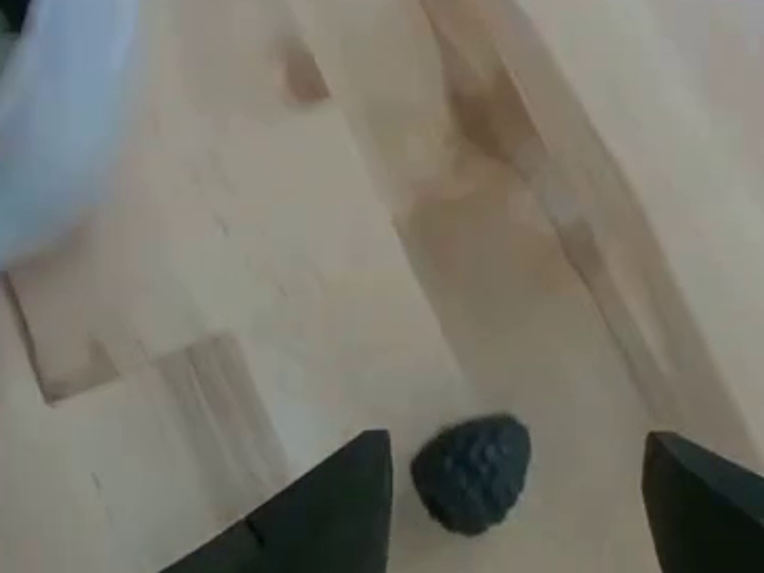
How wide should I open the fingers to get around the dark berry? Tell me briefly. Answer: Around 25 millimeters across.
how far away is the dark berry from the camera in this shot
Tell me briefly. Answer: Maybe 142 millimeters.
